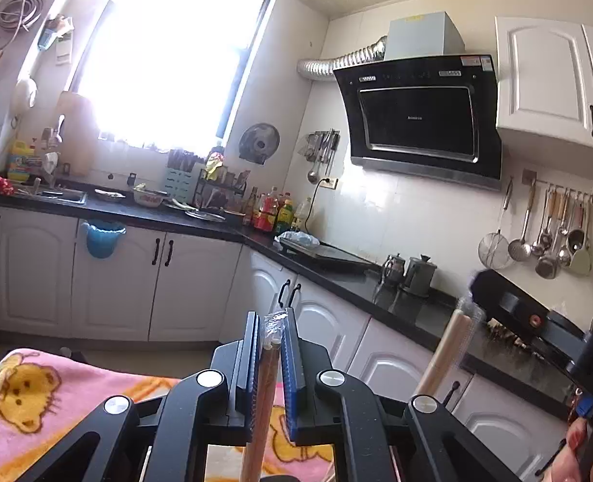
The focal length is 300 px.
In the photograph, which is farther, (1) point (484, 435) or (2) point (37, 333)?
(2) point (37, 333)

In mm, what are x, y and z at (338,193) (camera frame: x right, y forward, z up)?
(268, 1850, 299)

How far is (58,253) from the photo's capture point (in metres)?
0.944

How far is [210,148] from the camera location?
1.867 metres

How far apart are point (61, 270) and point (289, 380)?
1327 mm

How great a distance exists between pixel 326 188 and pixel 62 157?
1.634 metres

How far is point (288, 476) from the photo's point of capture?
0.216 meters

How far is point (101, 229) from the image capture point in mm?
1041

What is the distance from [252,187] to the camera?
201.2 cm

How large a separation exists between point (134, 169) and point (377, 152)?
55.25 inches

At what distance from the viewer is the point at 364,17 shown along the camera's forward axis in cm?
181.7

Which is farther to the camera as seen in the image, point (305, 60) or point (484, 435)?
point (305, 60)

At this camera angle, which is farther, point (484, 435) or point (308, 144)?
point (308, 144)

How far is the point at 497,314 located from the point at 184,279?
1.406 meters

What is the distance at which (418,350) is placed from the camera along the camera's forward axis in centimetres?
77.4

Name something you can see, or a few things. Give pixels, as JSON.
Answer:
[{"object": "dark countertop", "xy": [363, 282]}, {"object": "pink cartoon-bear blanket", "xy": [24, 418]}]

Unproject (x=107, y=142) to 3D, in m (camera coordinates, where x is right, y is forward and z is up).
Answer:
(-1.088, 1.422, 0.594)

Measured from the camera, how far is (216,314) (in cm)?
154.0
